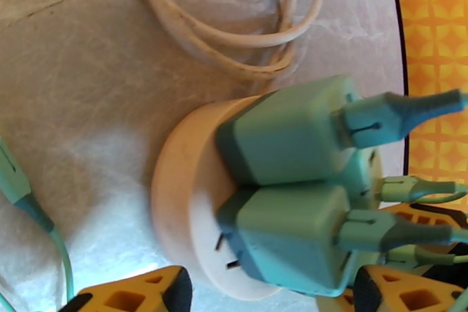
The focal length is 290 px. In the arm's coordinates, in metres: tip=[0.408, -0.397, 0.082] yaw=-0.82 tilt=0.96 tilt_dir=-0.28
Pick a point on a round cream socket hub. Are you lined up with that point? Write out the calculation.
Round cream socket hub: pixel (192, 183)
Where the gripper would land if lowered straight down: (219, 251)
Error right in the picture ≈ -0.009 m
Error up in the picture ≈ 0.029 m
Picture right, in the arm's axes = (cos(yaw), sin(yaw)) = (cos(-0.82), sin(-0.82)) = (0.682, -0.731)
Picture up, in the arm's axes = (-sin(yaw), cos(yaw)) = (0.731, 0.682)
Move = error right * picture right + error up * picture up = -0.009 * (0.682, -0.731) + 0.029 * (0.731, 0.682) = (0.015, 0.026) m
Goal = tip + move = (0.408, -0.397) + (0.015, 0.026) = (0.423, -0.371) m
Distance to move = sqrt(0.015^2 + 0.026^2) = 0.030 m
Lined up (within 0.02 m)? 0.030 >= 0.02, so no
